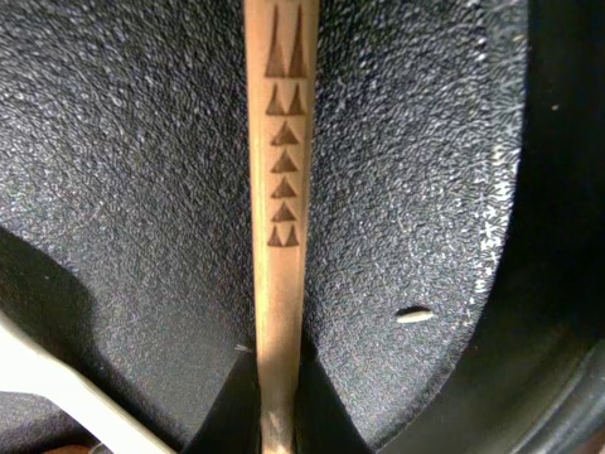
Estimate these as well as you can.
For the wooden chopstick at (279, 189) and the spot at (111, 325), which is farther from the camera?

The spot at (111, 325)

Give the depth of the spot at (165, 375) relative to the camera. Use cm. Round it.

10cm

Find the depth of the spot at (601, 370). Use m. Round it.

0.06m

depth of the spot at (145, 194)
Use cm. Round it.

7cm

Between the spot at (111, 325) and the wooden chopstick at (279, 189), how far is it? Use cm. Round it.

5cm

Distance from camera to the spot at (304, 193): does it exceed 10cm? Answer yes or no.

No

